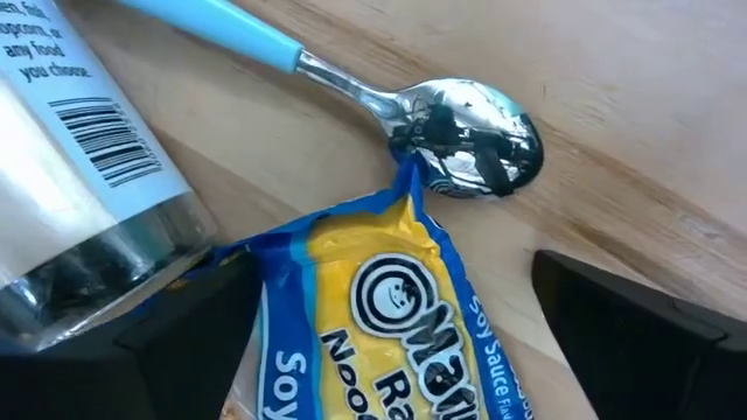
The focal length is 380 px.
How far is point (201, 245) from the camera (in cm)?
10.5
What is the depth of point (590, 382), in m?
0.093
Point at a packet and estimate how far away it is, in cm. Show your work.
Position in the image: (385, 315)
Edge pixels: (257, 383), (471, 286)
Apparent span = √((471 - 257)² + (383 - 286)²) = 235 px
Physical span ≈ 6.0 cm
Depth = focal length × physical span / apparent span = 380 × 6.0 / 235 = 9.7 cm
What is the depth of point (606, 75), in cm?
8.9
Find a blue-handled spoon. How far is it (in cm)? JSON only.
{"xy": [468, 123], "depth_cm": 9.4}
